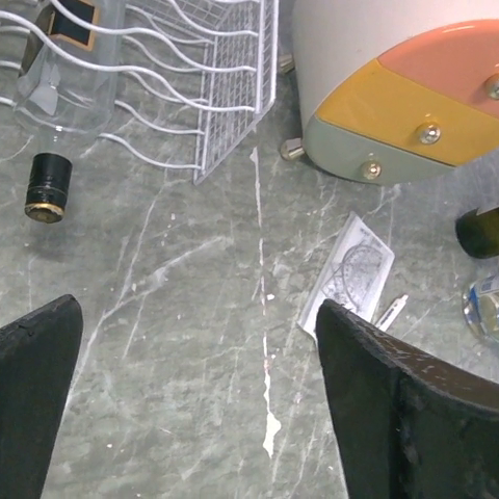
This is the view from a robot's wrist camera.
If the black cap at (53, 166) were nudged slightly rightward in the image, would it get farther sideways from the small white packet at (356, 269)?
No.
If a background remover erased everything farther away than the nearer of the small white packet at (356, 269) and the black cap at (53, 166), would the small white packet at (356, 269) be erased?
Yes.
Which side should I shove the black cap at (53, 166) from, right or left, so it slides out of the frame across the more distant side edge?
Left.
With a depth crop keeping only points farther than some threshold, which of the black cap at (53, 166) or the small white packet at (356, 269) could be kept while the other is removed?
The small white packet.
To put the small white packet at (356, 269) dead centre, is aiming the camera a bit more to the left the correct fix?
No.
